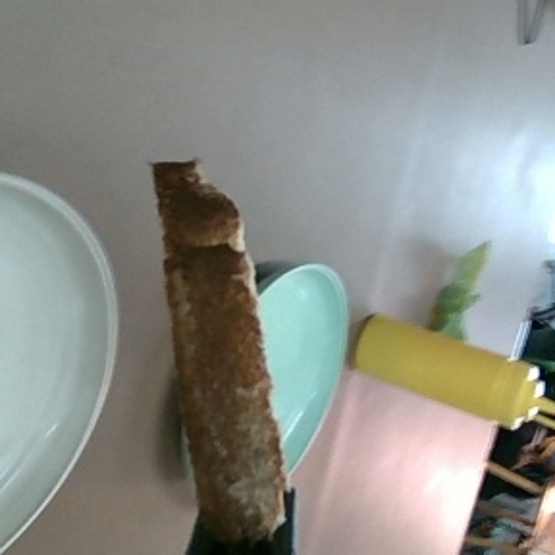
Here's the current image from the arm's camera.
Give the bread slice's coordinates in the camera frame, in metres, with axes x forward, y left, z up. (0.131, 0.011, -0.032)
